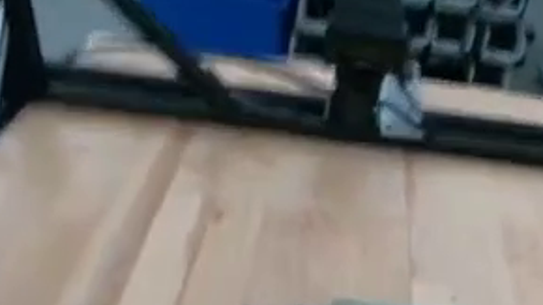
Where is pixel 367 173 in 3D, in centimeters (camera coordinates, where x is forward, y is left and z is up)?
(64.5, -10.4, -2.2)

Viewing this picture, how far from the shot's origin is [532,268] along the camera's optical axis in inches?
20.96

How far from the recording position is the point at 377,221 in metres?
0.577

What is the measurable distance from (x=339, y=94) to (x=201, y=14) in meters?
1.681

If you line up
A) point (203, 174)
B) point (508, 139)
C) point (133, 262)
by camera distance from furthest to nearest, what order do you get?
point (508, 139) → point (203, 174) → point (133, 262)

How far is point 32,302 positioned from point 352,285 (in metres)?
0.249

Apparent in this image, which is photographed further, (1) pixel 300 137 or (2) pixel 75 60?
(2) pixel 75 60

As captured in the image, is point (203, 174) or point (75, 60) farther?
point (75, 60)

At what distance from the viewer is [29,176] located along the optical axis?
23.84 inches

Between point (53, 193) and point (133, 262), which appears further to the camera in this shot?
point (53, 193)

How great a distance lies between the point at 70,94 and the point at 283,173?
253mm

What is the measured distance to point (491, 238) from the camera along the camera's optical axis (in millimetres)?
563

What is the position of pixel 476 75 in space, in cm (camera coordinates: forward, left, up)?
(227.2, -78.0, 29.3)

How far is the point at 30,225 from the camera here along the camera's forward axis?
548 mm

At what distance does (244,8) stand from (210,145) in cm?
161.3

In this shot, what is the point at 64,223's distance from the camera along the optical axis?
0.553 metres

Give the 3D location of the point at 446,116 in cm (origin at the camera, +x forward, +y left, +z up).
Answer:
(71.8, -21.1, 4.3)

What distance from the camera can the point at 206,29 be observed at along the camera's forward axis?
7.514 feet

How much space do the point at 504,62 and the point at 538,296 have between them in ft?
6.200

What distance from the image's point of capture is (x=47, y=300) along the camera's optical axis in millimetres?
480

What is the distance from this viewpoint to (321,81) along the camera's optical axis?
78.2 centimetres

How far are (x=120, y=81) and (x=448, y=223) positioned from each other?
40.1cm

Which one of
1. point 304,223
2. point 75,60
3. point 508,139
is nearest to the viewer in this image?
point 304,223
